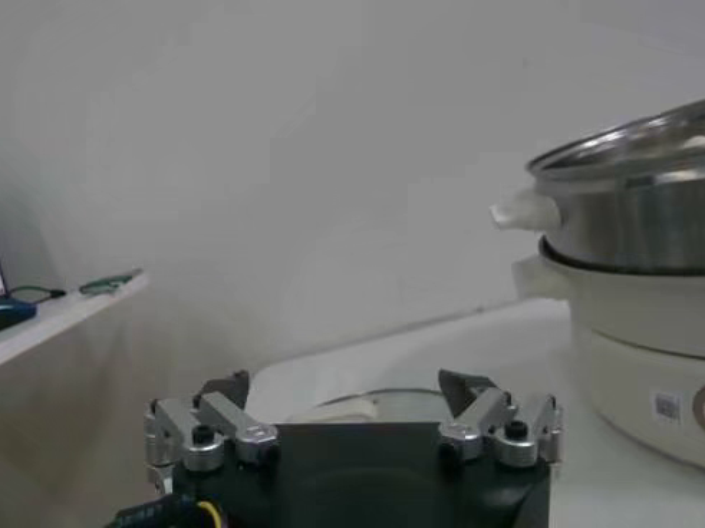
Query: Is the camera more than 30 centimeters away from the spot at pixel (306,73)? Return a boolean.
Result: true
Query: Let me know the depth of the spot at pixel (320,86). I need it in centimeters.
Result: Roughly 68.0 centimeters.
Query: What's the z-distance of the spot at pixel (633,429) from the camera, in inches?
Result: Roughly 14.2 inches from the viewpoint.
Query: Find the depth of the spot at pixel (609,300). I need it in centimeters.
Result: Approximately 34.2 centimeters.
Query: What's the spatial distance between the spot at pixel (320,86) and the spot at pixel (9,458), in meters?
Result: Around 0.951 meters.
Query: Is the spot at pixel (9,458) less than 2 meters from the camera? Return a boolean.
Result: true
